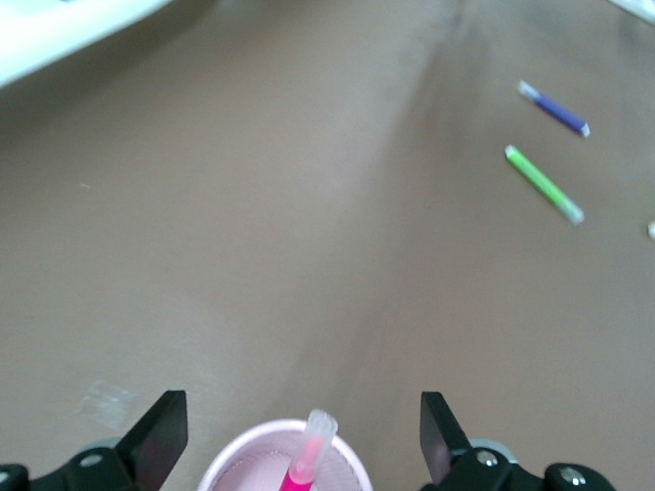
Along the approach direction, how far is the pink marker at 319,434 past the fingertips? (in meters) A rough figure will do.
approximately 0.04 m
